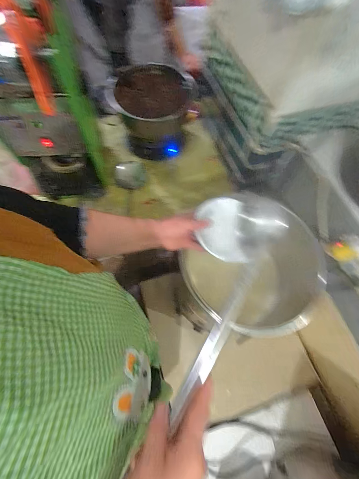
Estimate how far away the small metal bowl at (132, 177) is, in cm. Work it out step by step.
Opposite edges: (114, 175), (145, 175)
Real size ≈ 11.5 cm
Apparent size = 145 - 114 = 31 px
Focal length ≈ 220 px
Distance from the camera = focal length * real size / apparent size = 220 * 11.5 / 31 = 81.6 cm
